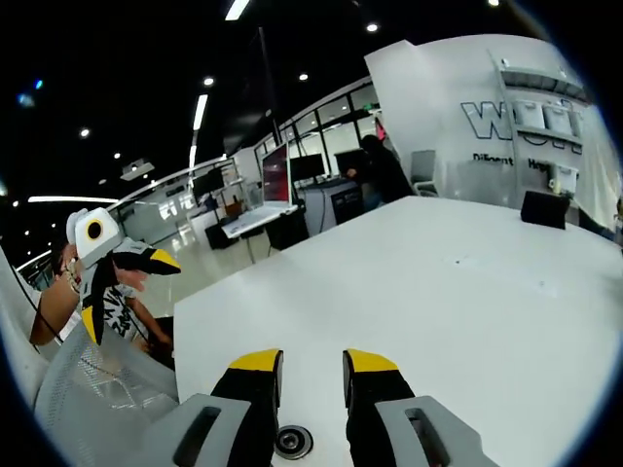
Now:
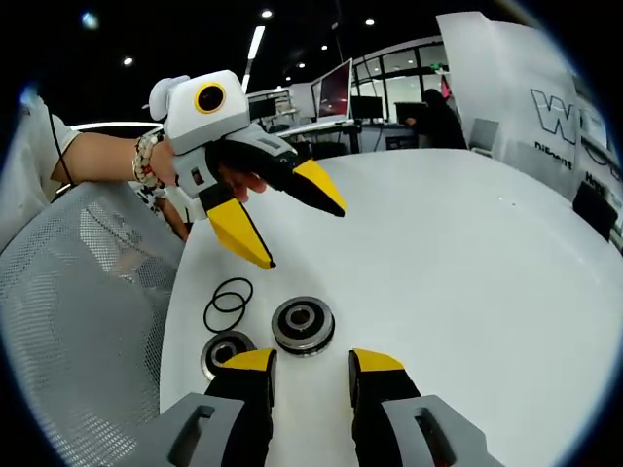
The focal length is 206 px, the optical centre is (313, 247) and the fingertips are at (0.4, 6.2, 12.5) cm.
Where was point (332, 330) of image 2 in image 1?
[311, 443]
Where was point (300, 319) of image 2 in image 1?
[289, 443]
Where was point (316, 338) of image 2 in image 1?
[302, 452]
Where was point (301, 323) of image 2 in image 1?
[290, 445]
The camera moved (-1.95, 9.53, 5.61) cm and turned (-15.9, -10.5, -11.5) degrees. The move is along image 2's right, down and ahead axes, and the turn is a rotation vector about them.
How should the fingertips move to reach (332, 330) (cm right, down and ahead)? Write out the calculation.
Match in image 1: (311, 443)
Lens distortion: too large to triangulate
Depth by eye ≈ 13.1 cm
Right of the camera ≈ 1.3 cm
Down from the camera ≈ 5.6 cm
Offset = (right, down, depth) - fingertips = (1.3, 5.6, 13.1) - (0.4, 6.2, 12.5) = (0.9, -0.6, 0.6) cm
If I closed now, would that point be between the fingertips? maybe
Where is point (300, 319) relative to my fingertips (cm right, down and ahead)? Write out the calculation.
Match in image 1: (289, 443)
Lens distortion: too large to triangulate
Depth by eye ≈ 13.3 cm
Right of the camera ≈ -0.9 cm
Down from the camera ≈ 4.9 cm
Offset = (right, down, depth) - fingertips = (-0.9, 4.9, 13.3) - (0.4, 6.2, 12.5) = (-1.3, -1.3, 0.8) cm
If I closed now, would that point be between the fingertips? maybe
